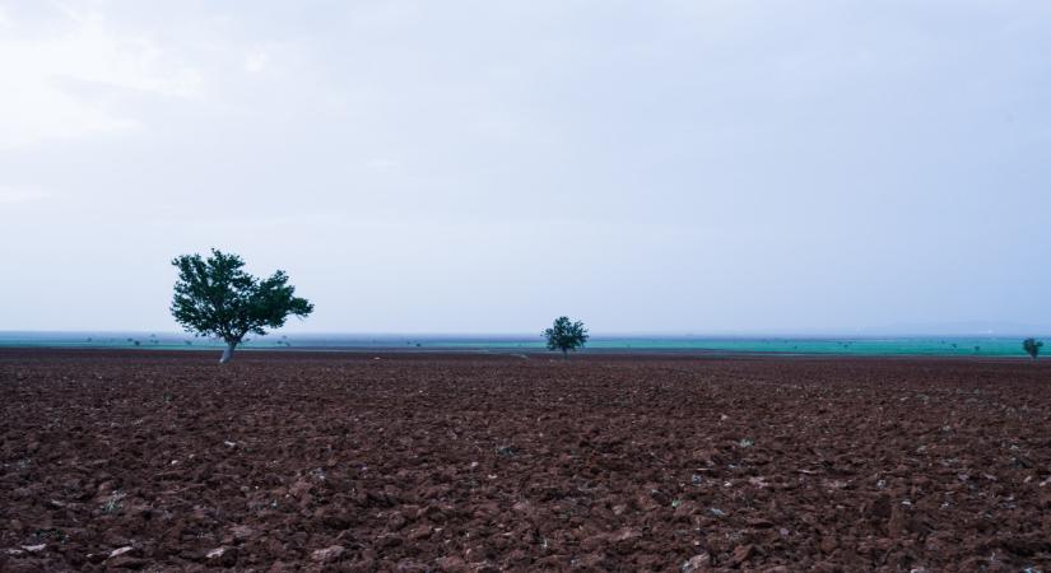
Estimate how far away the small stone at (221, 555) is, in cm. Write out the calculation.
Opposite edges: (205, 556), (238, 556)
True size ≈ 40.5 cm
Size in pixels = 238 - 205 = 33 px
Focal length ≈ 770 px
Distance from the camera = focal length × true size / size in pixels = 770 × 40.5 / 33 = 945.0 cm
